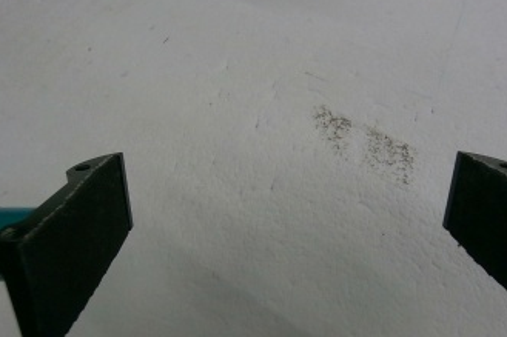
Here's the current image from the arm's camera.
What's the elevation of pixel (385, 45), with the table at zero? Its height is 0 millimetres.
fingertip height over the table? The tips are 36 millimetres up.
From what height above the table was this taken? The camera is at 137 millimetres.
